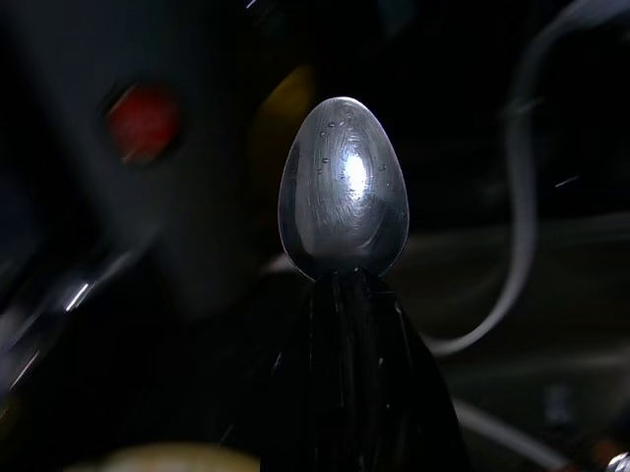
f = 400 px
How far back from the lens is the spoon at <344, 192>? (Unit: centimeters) The camera is 12.2 centimeters from the spoon at <344, 192>.
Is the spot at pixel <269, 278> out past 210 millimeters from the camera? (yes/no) yes
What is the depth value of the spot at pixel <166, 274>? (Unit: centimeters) Maybe 29.7 centimeters.
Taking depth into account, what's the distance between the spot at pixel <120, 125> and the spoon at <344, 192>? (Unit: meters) Just about 0.175 meters.
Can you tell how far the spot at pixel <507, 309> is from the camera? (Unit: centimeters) 48.0 centimeters from the camera.
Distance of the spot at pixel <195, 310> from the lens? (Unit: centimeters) Close to 31.8 centimeters.
